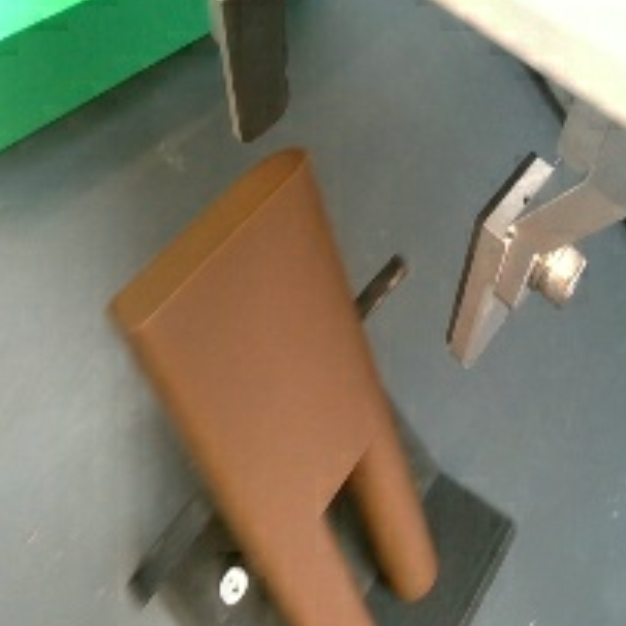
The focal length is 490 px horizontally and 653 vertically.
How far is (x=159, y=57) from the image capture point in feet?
0.818

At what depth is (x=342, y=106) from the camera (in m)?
0.279

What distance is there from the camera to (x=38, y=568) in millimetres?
191

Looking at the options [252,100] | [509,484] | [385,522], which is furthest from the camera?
[509,484]

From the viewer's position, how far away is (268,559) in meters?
0.146

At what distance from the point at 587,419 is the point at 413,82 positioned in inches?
7.36

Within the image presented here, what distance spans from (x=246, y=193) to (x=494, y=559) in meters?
0.159

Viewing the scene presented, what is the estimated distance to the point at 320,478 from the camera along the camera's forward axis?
15.2cm

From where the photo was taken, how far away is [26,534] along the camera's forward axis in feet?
0.631

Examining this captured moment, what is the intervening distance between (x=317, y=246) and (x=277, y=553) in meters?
0.070

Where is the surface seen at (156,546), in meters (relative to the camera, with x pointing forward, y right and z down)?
(0.145, -0.046, 0.052)

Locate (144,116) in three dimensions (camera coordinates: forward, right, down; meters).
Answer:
(0.244, -0.084, -0.074)

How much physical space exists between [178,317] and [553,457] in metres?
0.236

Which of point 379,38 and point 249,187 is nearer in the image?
point 249,187

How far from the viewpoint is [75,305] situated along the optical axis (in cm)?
21.6

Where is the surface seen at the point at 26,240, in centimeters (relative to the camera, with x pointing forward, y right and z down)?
(21.6, -12.6, -2.4)

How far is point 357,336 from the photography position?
0.505 feet

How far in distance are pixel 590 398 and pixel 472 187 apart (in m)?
0.119

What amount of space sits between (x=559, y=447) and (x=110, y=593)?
0.236m

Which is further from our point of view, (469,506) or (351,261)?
(351,261)

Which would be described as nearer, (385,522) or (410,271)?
(385,522)

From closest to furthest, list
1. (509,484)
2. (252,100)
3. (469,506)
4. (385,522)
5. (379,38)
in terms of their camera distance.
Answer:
(252,100)
(385,522)
(469,506)
(509,484)
(379,38)

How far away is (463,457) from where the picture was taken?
0.253 m
